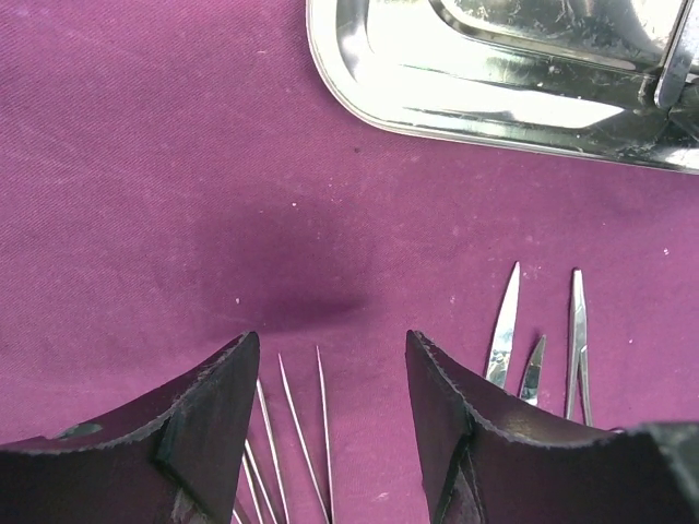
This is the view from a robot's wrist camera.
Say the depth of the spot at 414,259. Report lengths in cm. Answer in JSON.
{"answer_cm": 17.4}
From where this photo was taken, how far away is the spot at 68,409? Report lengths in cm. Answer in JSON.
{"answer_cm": 16.2}
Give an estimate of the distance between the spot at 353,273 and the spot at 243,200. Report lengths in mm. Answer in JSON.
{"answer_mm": 51}
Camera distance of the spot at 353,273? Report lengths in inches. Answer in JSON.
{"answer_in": 6.7}
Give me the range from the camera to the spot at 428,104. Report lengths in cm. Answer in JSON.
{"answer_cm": 15.2}
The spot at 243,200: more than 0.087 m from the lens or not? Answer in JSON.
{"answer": true}
